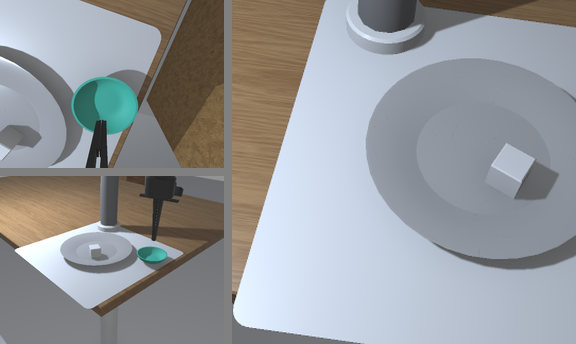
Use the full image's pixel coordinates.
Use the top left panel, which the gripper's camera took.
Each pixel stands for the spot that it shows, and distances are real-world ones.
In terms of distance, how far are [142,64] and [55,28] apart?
4.86 inches

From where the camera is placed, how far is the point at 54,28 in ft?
0.536

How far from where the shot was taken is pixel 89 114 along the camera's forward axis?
198mm

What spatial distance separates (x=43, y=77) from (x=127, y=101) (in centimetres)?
12.7

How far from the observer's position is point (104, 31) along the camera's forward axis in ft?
0.539

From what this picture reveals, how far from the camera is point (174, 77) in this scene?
2.227ft

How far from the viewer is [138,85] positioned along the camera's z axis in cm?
19.0

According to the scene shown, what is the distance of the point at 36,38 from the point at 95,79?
9.5 cm

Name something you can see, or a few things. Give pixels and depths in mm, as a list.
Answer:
- cube (8, 140): 196 mm
- bowl (104, 104): 197 mm

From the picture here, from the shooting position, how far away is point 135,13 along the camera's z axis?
157 millimetres

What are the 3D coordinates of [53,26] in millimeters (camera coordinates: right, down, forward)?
(-74, -73, 162)

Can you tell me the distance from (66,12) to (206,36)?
1.946 ft

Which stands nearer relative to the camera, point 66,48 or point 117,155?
point 66,48

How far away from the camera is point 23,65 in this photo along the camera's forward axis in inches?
7.11

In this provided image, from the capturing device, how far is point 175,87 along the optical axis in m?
0.642

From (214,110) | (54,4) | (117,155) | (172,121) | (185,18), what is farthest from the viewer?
(185,18)

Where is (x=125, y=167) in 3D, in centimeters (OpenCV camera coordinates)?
(13.0, 79.2, 121.0)

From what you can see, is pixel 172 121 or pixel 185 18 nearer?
pixel 172 121
